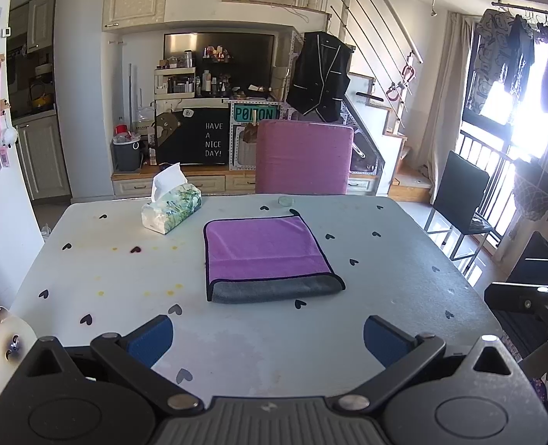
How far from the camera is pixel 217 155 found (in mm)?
2303

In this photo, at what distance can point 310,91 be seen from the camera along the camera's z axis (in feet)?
6.62

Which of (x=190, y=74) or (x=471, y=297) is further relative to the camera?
(x=190, y=74)

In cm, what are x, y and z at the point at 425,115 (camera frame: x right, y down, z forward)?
(168.9, -123.6, 277.5)

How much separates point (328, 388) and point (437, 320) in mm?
321

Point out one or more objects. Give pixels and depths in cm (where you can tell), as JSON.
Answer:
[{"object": "towel", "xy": [264, 258], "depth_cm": 67.5}, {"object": "balcony window", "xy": [509, 96]}, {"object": "counter", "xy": [113, 270], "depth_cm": 58.7}]

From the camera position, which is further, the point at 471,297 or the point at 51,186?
the point at 51,186

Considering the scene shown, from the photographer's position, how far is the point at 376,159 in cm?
252.6

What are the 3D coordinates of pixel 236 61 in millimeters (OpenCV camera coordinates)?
(-308, -1402, 2208)

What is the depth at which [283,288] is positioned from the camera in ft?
1.94

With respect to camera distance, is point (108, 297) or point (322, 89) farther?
point (322, 89)

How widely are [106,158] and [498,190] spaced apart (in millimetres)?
3535

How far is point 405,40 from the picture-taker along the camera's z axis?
6.372 ft

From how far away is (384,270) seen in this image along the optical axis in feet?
2.26

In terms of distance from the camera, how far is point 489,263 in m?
2.08

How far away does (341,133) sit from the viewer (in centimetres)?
211.6

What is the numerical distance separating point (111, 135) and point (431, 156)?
315.4cm

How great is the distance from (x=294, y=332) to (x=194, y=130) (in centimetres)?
201.8
